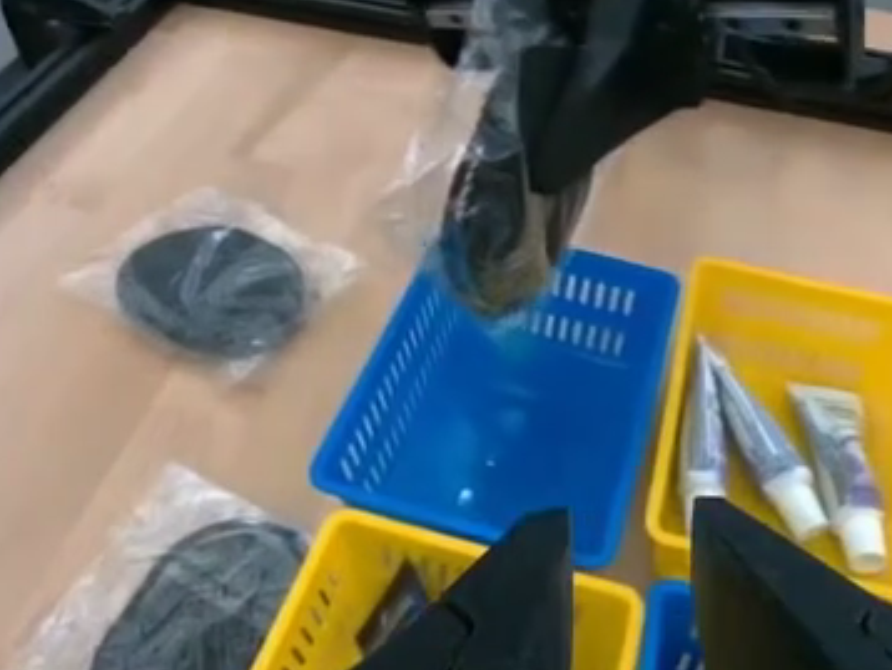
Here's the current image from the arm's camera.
To move the white tube seen at (830, 412) toward the middle of the image, do I slide it left or right?

left

If you swept your gaze across the photo from one side edge to the other, which edge, left or right, should you start from to reach the yellow tray seen at (803, 330) as early as possible?

right

After turning this image 90 degrees to the right, is the yellow tray seen at (803, 330) in the top or bottom half?

bottom

